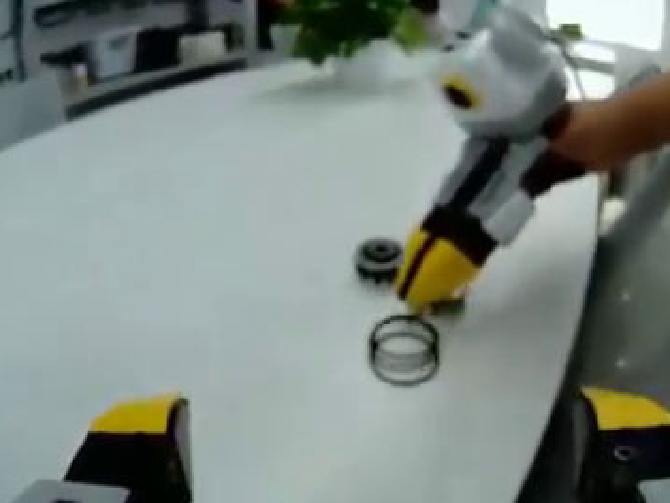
What's the spatial distance between the surface at <546, 302> and the surface at <174, 8>? I need it in m.
Answer: ~2.94 m
how far between the surface at <78, 155> and the surface at <422, 377>
I need it in m.
Answer: ~0.72 m
What's the 3D distance the surface at <249, 373> to the surface at <302, 200>? I need it in m.
Answer: ~0.24 m
